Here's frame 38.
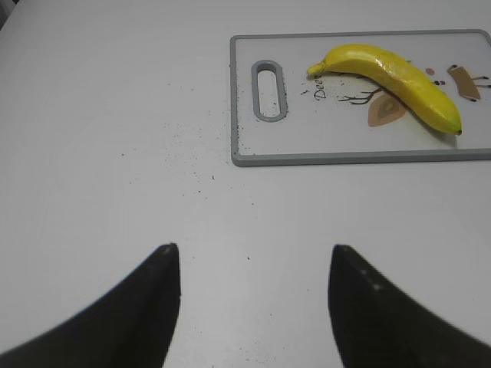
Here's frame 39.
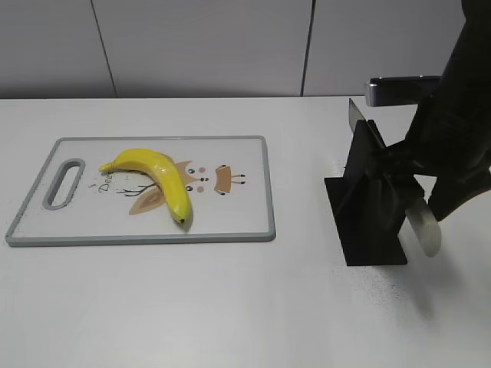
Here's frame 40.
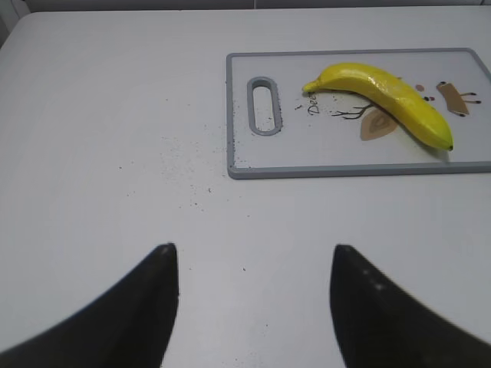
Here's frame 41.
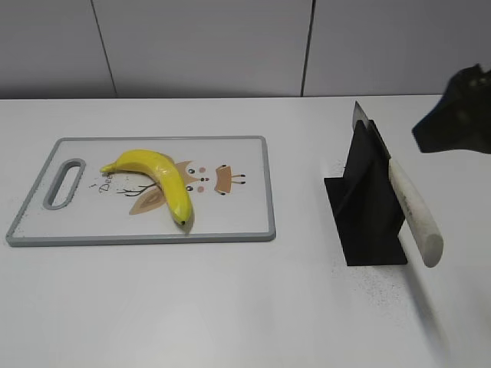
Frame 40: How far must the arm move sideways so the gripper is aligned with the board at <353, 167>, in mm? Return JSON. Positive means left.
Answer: {"left_mm": -113}
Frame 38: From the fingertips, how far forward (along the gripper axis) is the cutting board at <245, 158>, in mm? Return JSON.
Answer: {"estimate_mm": 283}
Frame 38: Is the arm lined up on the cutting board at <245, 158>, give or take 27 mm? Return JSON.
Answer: {"estimate": false}
